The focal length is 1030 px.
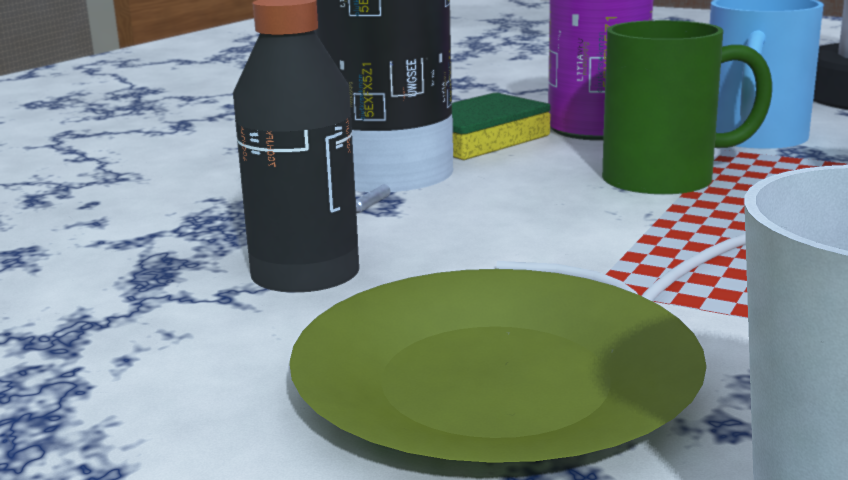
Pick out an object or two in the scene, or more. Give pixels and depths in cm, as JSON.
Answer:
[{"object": "mug", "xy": [670, 104], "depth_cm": 61.3}, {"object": "plate", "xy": [497, 365], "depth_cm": 42.6}]

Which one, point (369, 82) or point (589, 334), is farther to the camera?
point (369, 82)

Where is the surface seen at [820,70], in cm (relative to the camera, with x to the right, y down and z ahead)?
(31.6, -13.5, 82.1)

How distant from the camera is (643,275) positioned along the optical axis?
51.8 cm

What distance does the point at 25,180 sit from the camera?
2.299ft

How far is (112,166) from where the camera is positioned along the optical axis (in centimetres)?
72.6

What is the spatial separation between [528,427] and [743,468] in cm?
7.6

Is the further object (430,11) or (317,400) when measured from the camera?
(430,11)

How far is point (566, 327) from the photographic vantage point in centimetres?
45.1

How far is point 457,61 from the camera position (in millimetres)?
1037

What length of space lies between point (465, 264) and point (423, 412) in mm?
157

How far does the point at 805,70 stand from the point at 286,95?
400 millimetres

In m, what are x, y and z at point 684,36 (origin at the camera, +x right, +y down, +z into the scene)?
(0.166, -0.130, 0.659)

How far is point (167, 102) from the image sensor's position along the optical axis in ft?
2.971

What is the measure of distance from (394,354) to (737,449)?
0.144 m

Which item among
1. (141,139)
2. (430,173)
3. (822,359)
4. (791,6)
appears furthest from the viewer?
(141,139)

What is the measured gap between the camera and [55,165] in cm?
73.3

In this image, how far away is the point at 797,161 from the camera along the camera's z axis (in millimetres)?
689
